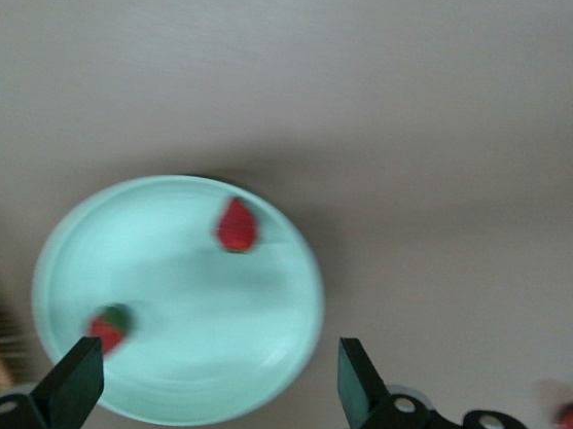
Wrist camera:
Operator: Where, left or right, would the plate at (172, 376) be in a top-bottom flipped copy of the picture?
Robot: Left
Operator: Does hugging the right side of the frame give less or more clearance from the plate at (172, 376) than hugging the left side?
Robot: More
